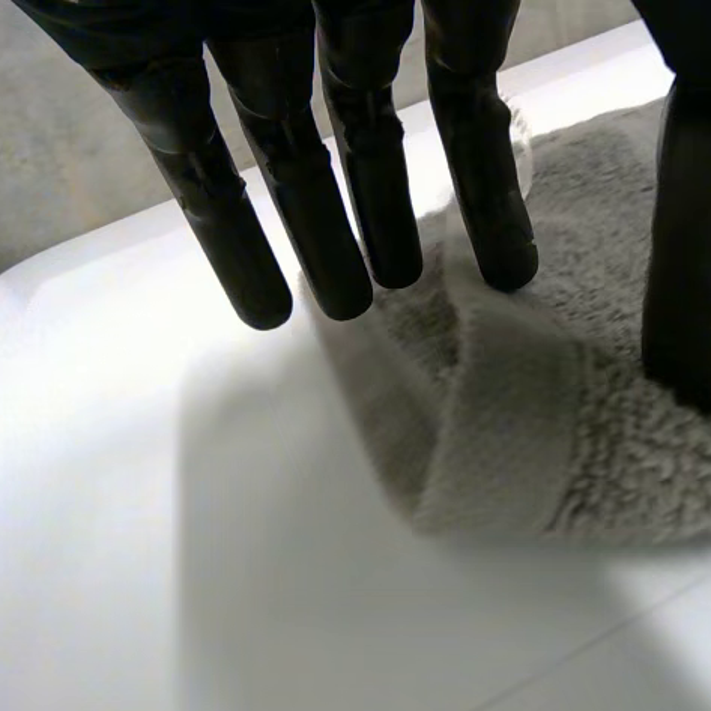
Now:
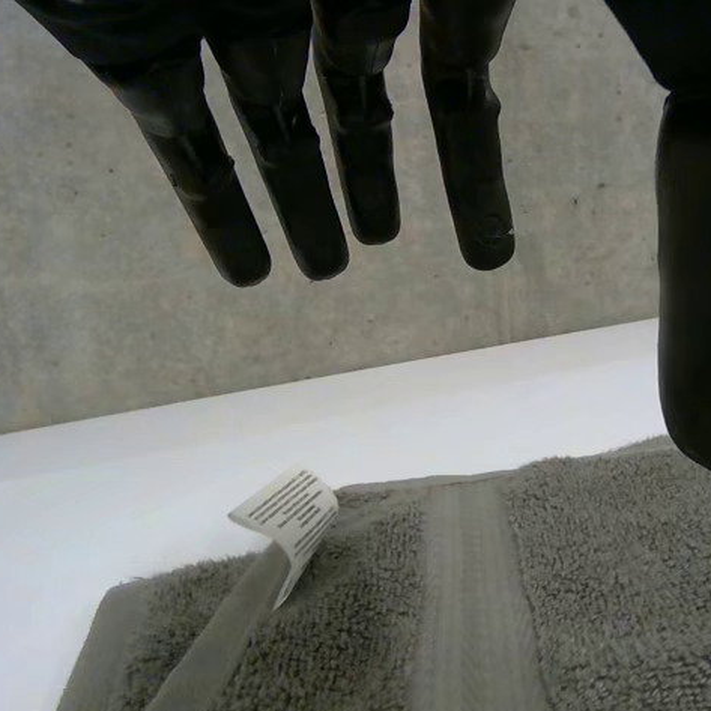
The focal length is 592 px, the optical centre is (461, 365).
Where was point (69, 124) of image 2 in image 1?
out of view
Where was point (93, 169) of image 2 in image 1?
out of view
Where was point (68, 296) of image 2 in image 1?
[77, 68]
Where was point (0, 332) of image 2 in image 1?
[23, 125]
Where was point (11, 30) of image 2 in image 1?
out of view
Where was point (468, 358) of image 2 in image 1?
[528, 68]
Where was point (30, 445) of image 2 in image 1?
[106, 237]
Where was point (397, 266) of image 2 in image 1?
out of view
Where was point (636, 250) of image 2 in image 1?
out of view
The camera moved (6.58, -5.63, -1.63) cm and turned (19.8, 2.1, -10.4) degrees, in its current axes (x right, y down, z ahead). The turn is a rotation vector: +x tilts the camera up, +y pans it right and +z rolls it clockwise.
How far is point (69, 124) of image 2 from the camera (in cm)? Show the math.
In image 1: out of view, so can't triangulate
Depth ≈ 50.5 cm
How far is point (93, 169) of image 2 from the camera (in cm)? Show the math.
In image 1: out of view, so can't triangulate
Depth ≈ 51.6 cm
